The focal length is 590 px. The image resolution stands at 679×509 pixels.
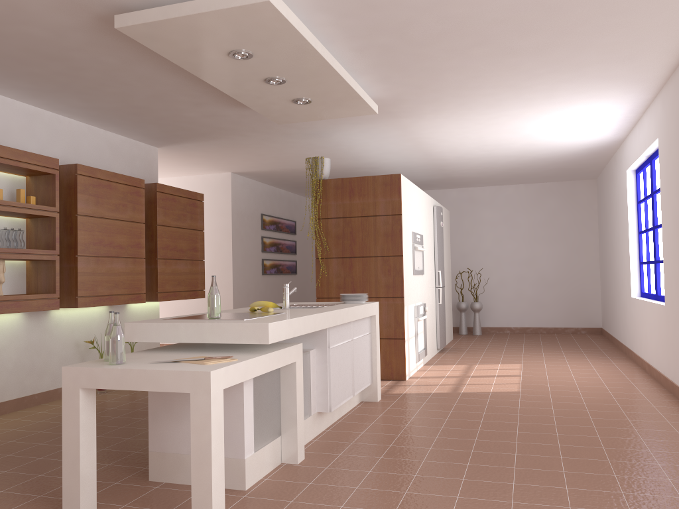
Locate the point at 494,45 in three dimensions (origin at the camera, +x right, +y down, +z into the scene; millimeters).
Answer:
(1013, -1363, 3831)

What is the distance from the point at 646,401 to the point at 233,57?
392 cm

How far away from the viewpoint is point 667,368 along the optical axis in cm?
497

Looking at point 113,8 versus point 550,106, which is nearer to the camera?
point 113,8

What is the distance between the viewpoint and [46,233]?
4666 mm

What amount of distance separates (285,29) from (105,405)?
335 cm

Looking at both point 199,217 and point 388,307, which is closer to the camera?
point 388,307

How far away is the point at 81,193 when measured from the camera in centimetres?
492

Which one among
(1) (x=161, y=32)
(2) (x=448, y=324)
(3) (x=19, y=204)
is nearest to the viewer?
(1) (x=161, y=32)

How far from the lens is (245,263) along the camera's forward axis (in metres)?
8.52

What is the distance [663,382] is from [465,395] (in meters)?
1.77

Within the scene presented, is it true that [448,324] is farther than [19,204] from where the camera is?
Yes

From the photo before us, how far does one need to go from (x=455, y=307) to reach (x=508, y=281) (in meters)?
1.01

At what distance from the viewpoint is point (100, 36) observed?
140 inches

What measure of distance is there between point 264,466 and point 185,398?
0.54 m

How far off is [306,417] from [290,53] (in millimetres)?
2209

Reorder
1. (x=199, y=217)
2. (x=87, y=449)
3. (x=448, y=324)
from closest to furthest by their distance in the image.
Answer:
(x=87, y=449) < (x=199, y=217) < (x=448, y=324)

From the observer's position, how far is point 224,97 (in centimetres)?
480

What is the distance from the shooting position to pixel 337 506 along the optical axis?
8.50 ft

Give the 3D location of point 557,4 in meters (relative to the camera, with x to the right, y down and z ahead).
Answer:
(1.21, -1.39, 3.26)

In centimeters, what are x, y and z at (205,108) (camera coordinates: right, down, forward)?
(-117, -127, 510)

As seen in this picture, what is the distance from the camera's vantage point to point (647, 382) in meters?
5.31

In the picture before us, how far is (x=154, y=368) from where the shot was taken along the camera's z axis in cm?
246
